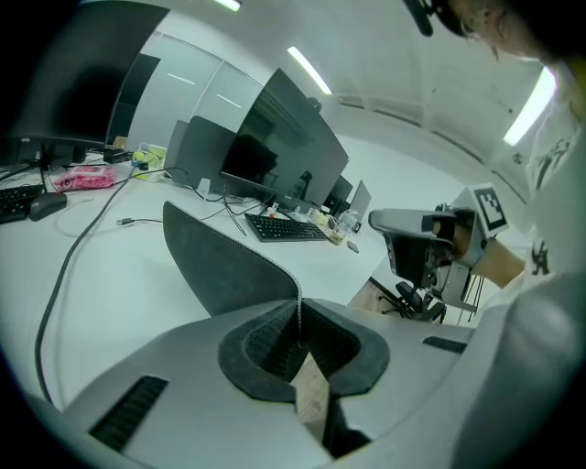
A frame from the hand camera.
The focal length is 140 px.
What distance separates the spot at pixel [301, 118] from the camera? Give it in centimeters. 39.1 centimeters.
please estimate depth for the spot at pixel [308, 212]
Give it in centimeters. 97.1 centimeters.
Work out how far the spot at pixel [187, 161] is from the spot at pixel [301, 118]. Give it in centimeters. 41.3 centimeters.
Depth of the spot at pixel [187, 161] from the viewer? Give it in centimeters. 36.2 centimeters.
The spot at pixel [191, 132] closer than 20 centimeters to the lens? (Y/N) N.
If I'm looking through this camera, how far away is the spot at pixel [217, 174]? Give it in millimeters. 457 millimeters.
